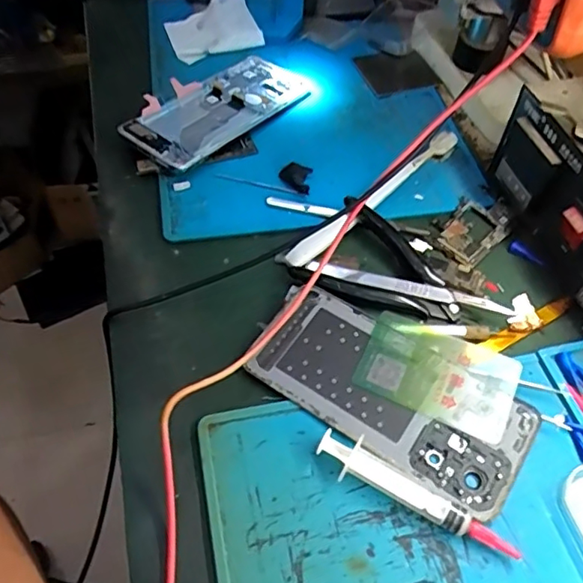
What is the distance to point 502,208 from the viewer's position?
16.21 inches

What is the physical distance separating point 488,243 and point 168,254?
222 mm

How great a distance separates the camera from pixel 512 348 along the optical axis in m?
0.342

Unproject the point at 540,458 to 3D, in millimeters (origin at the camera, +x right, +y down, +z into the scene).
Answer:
(131, 88, 296)

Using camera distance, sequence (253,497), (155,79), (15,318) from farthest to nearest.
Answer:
(15,318), (155,79), (253,497)

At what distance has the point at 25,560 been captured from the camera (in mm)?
291

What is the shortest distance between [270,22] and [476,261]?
0.960 ft

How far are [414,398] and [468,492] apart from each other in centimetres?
5.5

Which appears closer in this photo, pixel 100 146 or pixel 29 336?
pixel 100 146

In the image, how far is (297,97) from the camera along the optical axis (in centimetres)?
47.8

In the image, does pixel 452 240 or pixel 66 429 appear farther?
pixel 66 429

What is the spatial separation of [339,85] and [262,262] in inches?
8.32

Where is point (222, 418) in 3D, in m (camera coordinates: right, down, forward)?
(-0.038, 0.070, 0.308)

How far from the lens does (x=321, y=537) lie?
27.2 centimetres

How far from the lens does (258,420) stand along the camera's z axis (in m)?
0.308

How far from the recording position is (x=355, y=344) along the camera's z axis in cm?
33.2

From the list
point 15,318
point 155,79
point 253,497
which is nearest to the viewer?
point 253,497

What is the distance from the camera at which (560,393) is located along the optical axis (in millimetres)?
319

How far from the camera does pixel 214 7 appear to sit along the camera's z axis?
0.509 m

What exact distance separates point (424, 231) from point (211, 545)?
0.813 feet

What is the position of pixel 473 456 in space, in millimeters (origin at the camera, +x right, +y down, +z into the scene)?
(96, 87, 295)

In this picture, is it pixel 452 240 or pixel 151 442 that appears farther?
pixel 452 240

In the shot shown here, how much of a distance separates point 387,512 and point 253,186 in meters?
0.242
